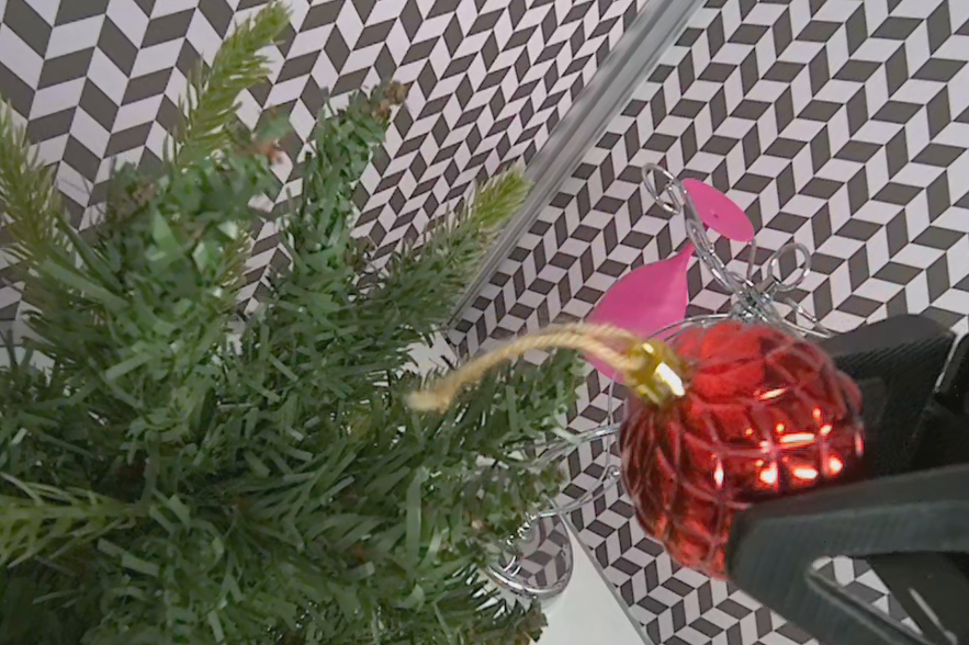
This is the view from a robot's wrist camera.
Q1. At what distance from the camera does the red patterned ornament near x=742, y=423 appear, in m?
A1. 0.152

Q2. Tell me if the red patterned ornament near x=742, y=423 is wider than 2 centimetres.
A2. Yes.

